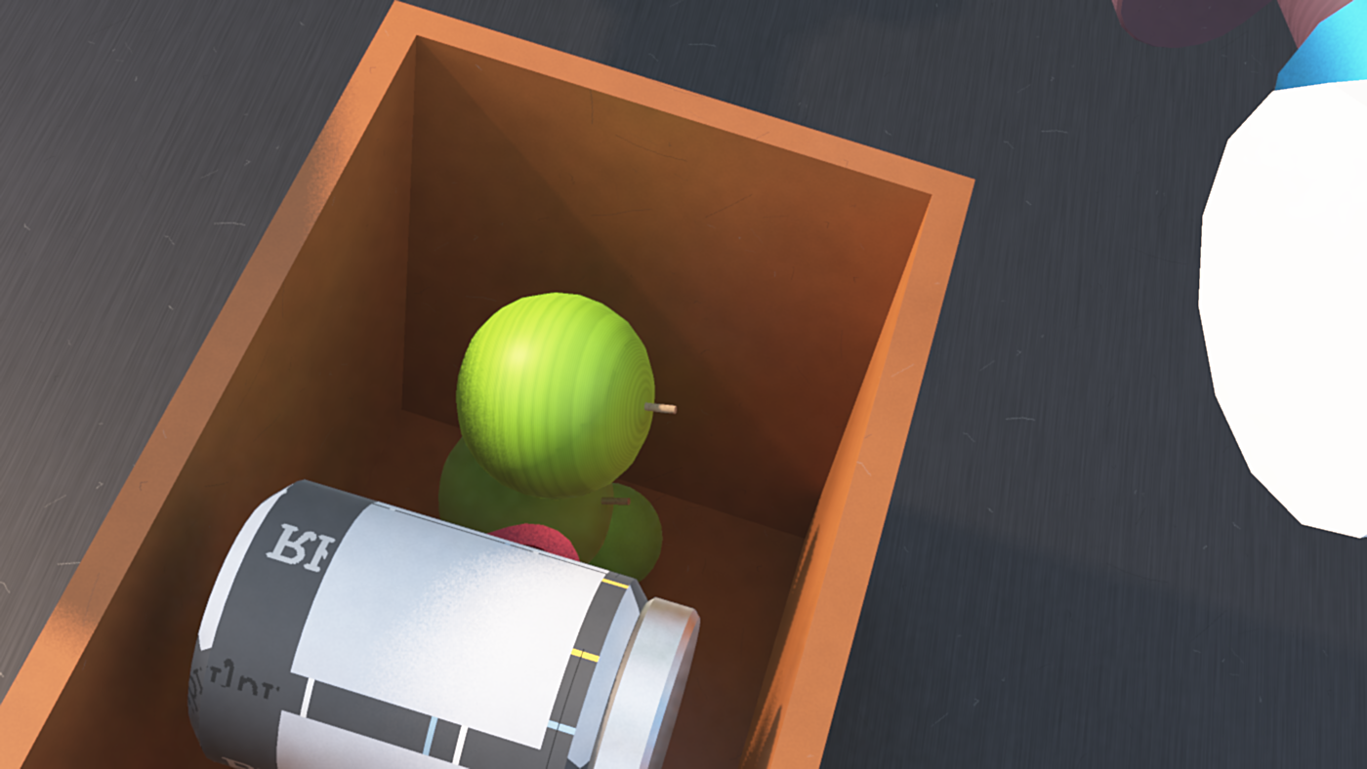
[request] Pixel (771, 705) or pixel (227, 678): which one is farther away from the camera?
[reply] pixel (771, 705)
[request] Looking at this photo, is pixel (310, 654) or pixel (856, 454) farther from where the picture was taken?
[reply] pixel (856, 454)
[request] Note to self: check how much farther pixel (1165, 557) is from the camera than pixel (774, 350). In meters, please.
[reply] 0.113 meters
